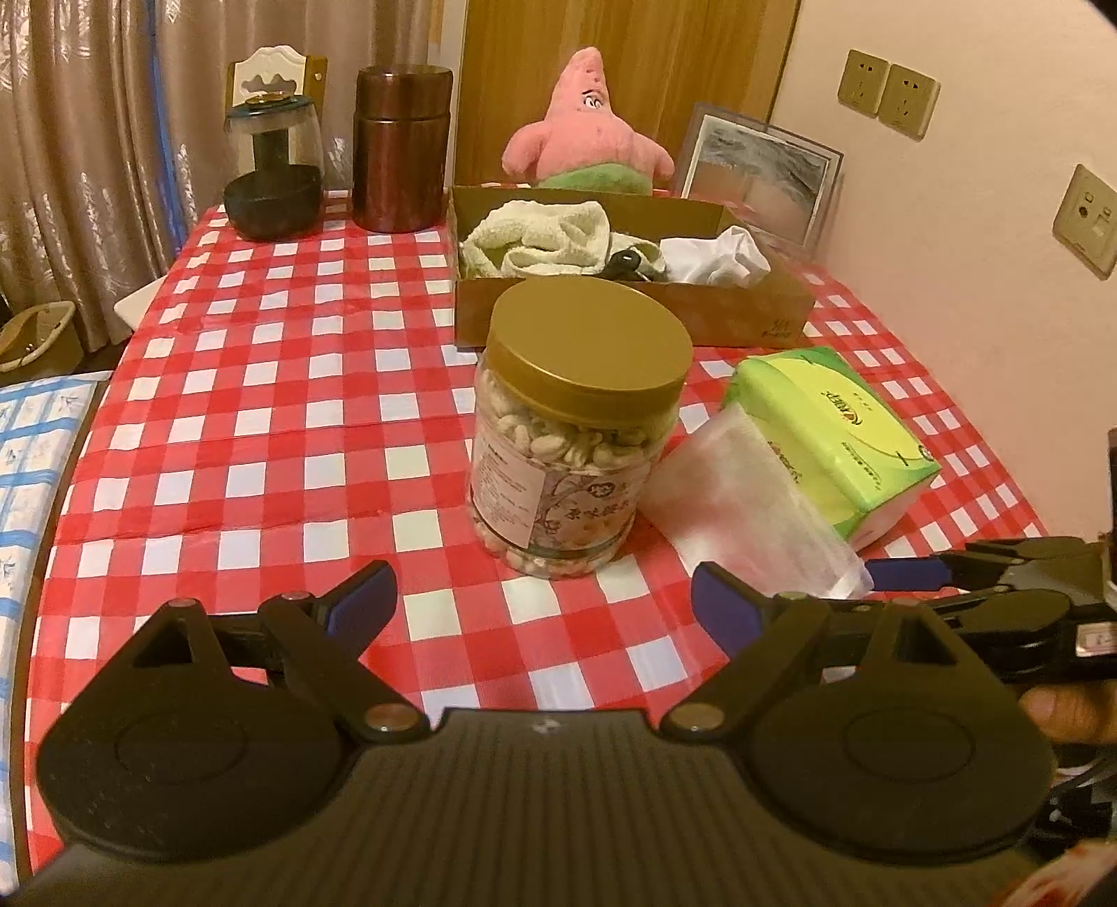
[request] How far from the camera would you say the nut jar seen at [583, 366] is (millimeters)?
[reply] 207mm.
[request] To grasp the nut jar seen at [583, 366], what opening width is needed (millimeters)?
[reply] Something like 89mm.
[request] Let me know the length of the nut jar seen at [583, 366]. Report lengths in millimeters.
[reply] Somewhere around 162mm.
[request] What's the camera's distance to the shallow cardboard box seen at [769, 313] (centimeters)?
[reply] Roughly 44.5cm.
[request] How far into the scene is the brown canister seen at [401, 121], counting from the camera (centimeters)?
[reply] That's 46.5cm.
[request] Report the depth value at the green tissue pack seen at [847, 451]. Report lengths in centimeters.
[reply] Looks like 26.3cm.
